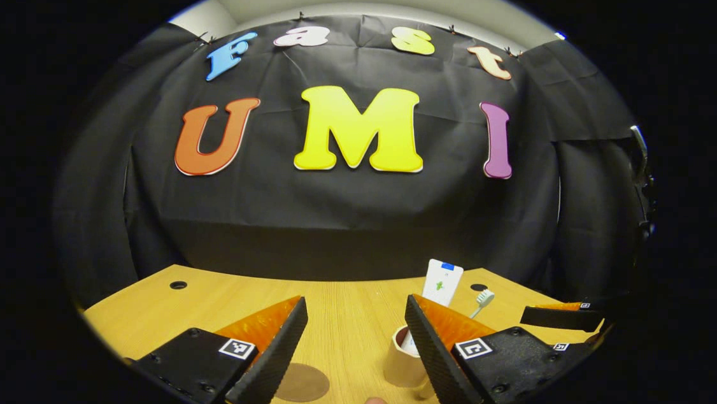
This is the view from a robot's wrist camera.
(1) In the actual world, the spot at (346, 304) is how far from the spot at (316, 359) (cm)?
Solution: 18.9
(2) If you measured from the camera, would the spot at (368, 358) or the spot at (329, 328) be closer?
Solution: spot at (368, 358)
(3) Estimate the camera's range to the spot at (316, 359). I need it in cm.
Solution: 20.4
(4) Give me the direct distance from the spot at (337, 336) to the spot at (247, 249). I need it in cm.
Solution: 34.4
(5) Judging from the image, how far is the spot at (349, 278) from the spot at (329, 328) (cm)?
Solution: 23.1
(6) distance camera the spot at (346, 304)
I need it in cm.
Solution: 38.9
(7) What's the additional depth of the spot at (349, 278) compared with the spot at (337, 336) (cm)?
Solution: 25.2
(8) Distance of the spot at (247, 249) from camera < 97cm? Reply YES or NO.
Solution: YES
